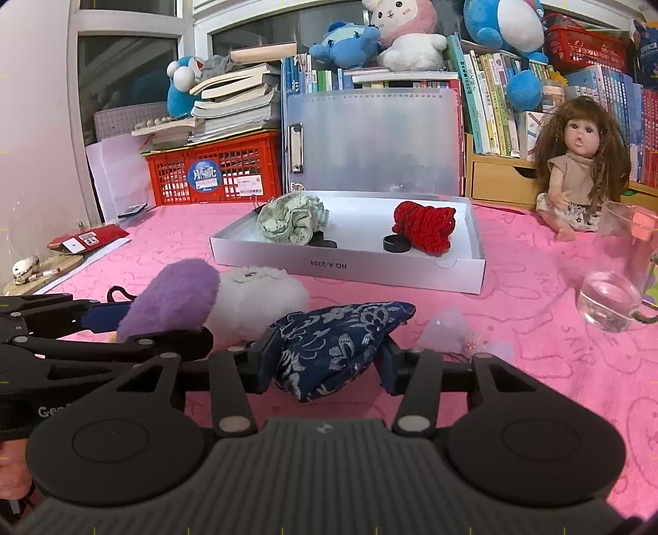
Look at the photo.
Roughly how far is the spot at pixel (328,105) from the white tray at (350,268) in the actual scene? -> 37.9cm
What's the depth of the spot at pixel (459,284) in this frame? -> 26.1cm
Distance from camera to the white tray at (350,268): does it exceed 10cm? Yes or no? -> yes
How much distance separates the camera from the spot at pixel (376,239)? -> 38.2cm
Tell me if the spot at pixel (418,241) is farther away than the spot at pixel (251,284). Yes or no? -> yes
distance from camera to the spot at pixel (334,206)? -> 50.8cm
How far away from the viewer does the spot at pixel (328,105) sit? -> 52.3cm
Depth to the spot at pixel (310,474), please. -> 4.3cm
